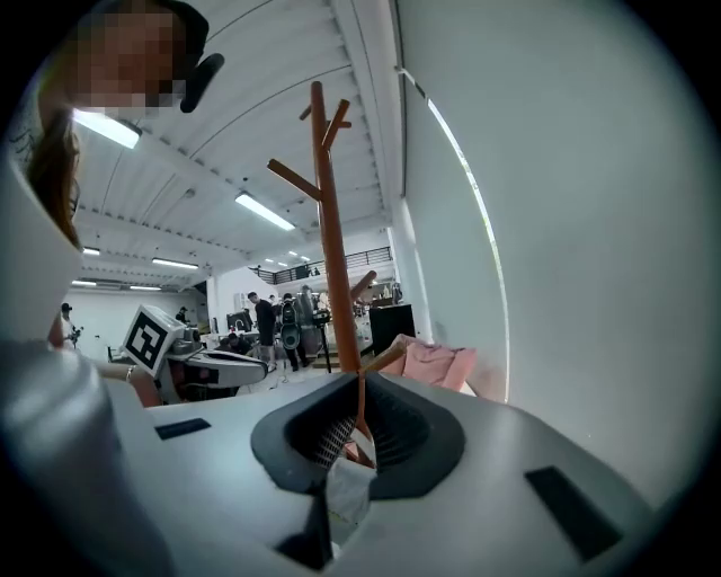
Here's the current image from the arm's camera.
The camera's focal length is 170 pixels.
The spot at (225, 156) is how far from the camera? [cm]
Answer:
approx. 128.6 cm
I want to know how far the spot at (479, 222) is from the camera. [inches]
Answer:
approx. 23.3 in
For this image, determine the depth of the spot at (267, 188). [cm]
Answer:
approx. 205.2 cm
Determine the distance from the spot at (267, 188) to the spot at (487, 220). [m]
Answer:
approx. 2.638 m
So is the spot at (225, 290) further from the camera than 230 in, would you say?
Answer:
nope
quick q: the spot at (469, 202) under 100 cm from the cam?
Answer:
yep
